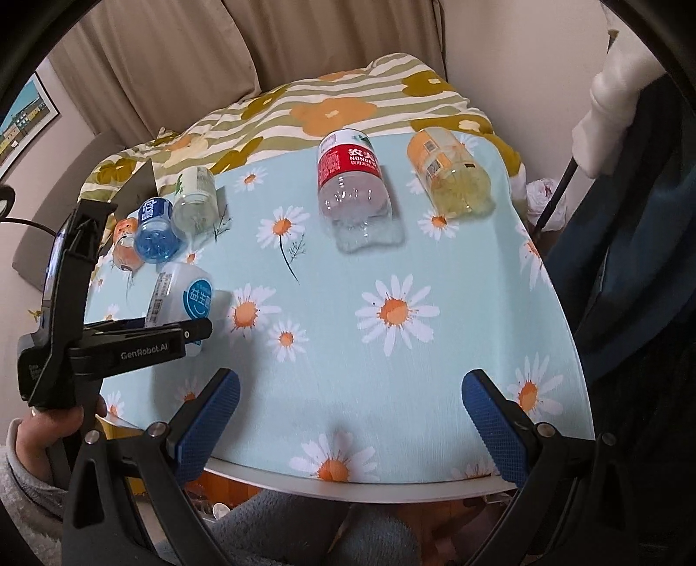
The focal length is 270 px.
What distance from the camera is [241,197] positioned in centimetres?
32.7

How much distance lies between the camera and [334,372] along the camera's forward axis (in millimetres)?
197

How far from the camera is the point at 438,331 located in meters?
0.194

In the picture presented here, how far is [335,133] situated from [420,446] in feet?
0.974

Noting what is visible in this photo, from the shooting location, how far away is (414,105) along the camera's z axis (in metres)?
0.667

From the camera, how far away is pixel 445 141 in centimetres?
21.1

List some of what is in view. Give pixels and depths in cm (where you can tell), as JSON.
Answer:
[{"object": "white garment", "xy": [609, 109]}, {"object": "flower-print bed", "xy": [331, 109], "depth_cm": 76.6}]

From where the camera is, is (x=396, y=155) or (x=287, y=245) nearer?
(x=287, y=245)

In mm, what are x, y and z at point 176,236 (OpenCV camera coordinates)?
(-231, -80, 299)

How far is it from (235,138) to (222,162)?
176 mm

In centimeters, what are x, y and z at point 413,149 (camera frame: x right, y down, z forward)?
(6.5, -14.7, 23.4)

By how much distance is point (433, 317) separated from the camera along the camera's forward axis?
0.199 meters

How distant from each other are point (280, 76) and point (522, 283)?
5.174 feet

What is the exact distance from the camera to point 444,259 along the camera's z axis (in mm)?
221

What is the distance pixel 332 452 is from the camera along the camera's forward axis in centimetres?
16.7

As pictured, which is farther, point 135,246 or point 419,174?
point 135,246

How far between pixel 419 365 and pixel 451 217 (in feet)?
0.480

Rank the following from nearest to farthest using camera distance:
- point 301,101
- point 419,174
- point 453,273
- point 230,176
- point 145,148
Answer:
point 453,273
point 419,174
point 230,176
point 301,101
point 145,148
